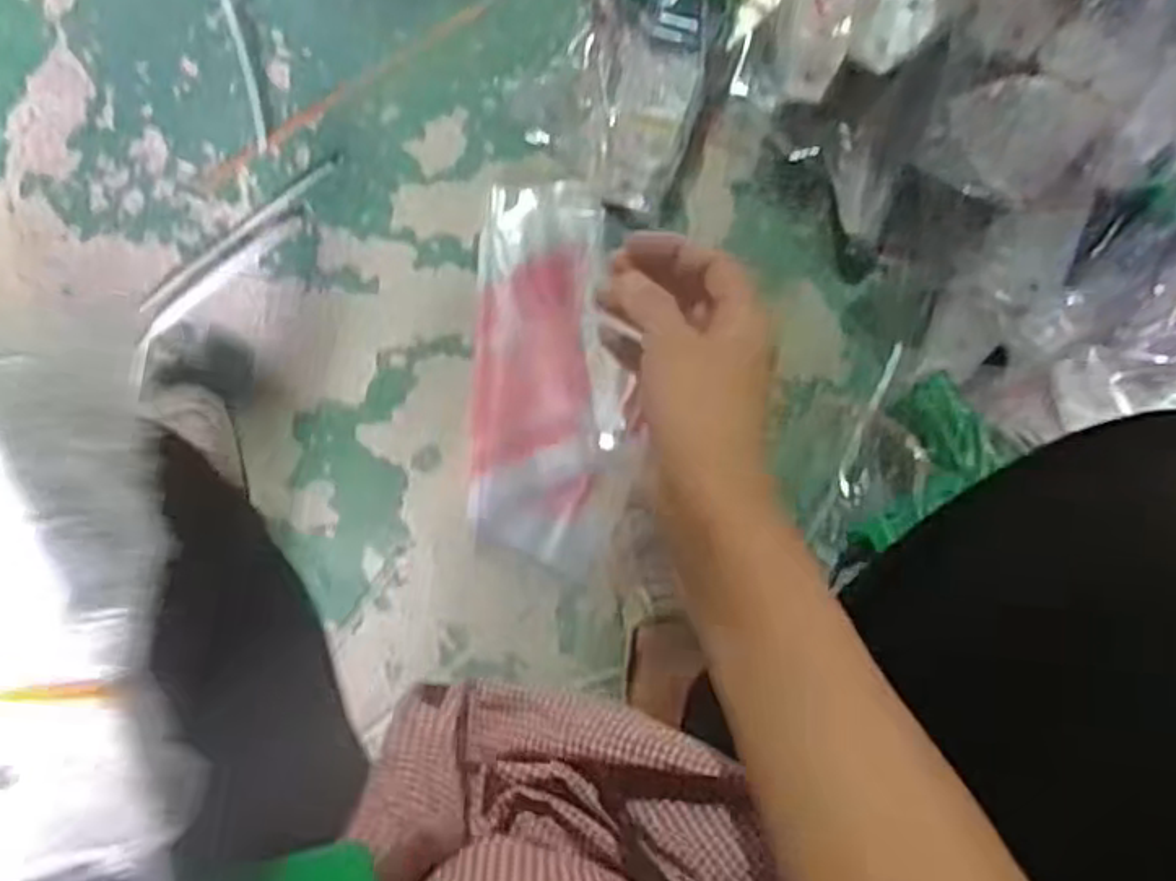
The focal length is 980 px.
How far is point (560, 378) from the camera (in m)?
0.756
